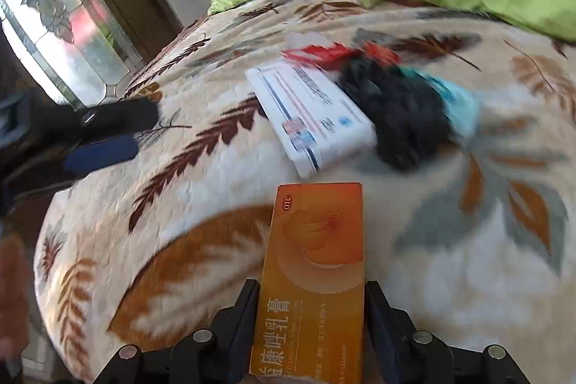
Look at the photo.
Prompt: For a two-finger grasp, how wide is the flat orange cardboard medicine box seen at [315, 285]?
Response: Just about 4.5 centimetres.

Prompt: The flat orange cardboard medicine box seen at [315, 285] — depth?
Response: The flat orange cardboard medicine box seen at [315, 285] sits about 10.8 centimetres away.

